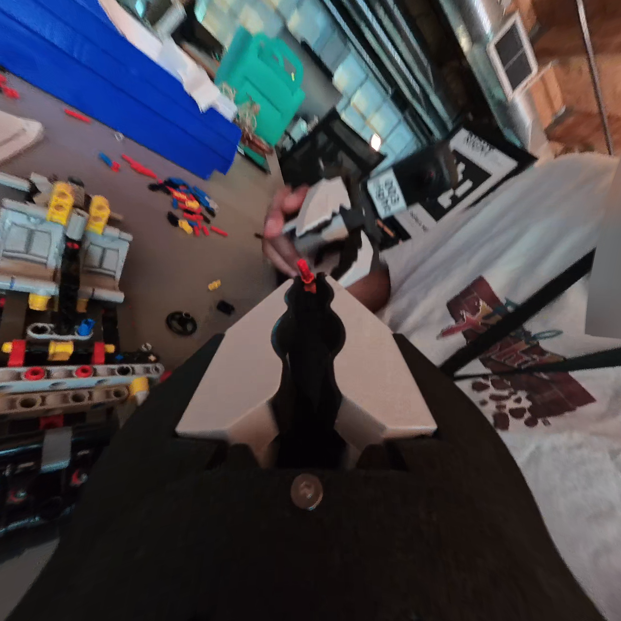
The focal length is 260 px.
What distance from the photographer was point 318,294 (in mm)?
126

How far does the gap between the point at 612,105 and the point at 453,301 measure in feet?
15.978

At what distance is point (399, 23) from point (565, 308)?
5509 millimetres

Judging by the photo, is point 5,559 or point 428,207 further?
point 428,207

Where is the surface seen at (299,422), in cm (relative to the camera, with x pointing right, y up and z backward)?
(-0.9, -9.2, -21.3)

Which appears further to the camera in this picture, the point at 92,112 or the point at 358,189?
the point at 92,112

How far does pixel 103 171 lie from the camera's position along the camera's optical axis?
27.6 centimetres

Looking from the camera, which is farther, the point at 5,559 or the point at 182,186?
the point at 182,186

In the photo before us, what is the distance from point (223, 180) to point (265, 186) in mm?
210

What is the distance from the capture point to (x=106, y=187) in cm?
26.2

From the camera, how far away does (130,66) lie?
0.304 meters

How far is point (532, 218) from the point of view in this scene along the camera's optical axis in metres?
0.294

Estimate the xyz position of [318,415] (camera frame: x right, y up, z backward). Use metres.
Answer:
(0.006, -0.089, -0.221)

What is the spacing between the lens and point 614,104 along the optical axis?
9.790ft

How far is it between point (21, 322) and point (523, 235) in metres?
0.426

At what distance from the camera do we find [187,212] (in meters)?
0.334

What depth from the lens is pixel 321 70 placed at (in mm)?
4794

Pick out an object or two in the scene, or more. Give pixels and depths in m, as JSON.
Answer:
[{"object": "table", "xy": [175, 268], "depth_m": 0.250}, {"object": "half-built model", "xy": [63, 268], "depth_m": 0.138}, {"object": "red pin", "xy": [305, 271], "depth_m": 0.134}]
